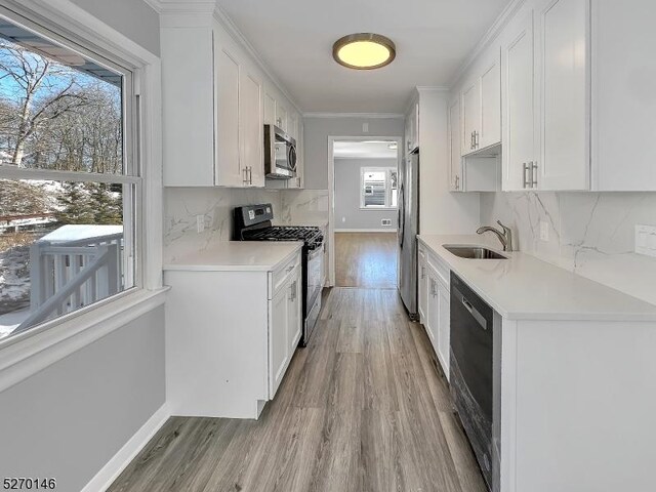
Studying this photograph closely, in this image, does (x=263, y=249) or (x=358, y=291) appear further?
(x=358, y=291)

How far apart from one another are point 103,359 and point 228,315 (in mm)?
699

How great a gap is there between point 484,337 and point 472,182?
2.15 metres

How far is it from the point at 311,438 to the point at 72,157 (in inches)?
67.6

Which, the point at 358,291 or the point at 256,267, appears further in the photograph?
the point at 358,291

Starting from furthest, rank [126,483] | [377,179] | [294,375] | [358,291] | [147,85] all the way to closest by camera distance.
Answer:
[377,179] > [358,291] > [294,375] > [147,85] > [126,483]

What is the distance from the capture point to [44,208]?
1618mm

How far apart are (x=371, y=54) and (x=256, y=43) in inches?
31.3

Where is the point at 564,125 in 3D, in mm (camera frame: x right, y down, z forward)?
(961, -490, 1821)

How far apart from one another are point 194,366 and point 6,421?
1128 mm

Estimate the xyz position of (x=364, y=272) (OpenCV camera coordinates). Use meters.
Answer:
(0.59, 0.42, 7.26)

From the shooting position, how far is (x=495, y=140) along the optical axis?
2.81 meters

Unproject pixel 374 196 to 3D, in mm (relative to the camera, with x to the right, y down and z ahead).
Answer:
(1438, -1533, 13805)

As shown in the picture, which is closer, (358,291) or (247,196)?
(247,196)

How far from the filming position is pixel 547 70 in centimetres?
199

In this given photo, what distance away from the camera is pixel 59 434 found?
64.9 inches

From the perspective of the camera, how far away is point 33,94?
1561 mm

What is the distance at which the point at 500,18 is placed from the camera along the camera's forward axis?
2586mm

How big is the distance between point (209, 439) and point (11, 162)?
5.17 ft

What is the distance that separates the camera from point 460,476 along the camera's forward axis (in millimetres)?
1972

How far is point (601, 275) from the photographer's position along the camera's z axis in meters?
2.04

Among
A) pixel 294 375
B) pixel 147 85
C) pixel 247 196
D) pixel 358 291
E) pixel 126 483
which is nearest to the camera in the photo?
pixel 126 483

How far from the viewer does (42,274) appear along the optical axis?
163 centimetres
